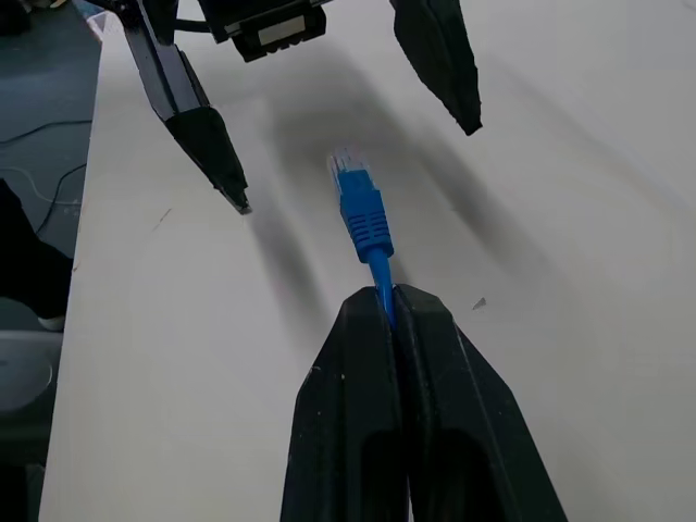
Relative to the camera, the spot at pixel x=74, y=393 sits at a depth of 16.0 cm.
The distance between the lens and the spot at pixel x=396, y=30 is 15.8 cm.
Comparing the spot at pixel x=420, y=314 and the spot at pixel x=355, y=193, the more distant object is the spot at pixel x=355, y=193.
